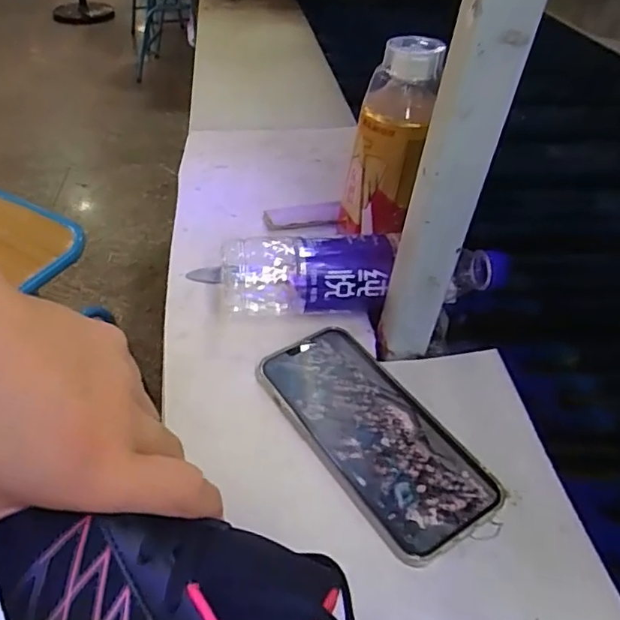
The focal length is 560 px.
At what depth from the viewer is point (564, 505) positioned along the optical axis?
1.255 feet

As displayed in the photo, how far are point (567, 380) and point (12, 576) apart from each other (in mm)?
497

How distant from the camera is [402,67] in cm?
43.3

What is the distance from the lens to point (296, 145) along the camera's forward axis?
2.300 ft

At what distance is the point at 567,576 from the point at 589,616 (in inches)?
0.80

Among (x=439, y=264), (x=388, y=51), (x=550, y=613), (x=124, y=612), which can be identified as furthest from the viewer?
(x=388, y=51)

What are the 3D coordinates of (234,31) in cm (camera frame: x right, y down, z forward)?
(-16.3, -60.4, 113.4)

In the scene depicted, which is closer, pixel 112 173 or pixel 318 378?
pixel 318 378

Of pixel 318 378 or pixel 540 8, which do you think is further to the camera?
pixel 318 378

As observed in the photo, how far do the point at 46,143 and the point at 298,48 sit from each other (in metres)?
1.531

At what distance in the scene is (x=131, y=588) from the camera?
0.700ft

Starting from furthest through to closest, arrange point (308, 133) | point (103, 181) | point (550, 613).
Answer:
point (103, 181) > point (308, 133) > point (550, 613)

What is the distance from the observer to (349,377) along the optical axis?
419mm

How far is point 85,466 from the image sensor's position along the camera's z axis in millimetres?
203

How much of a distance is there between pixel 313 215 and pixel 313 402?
0.225m

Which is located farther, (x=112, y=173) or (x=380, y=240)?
(x=112, y=173)

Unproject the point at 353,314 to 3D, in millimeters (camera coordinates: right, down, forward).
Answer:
(31, 1, 465)

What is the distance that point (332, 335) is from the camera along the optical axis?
17.50 inches

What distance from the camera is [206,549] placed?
22.9cm

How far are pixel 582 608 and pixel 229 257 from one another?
0.980 feet

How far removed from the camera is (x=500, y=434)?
40.6 cm

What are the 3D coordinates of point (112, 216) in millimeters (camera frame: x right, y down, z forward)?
(-678, -322, 1795)

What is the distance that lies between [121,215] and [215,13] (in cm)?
82.4
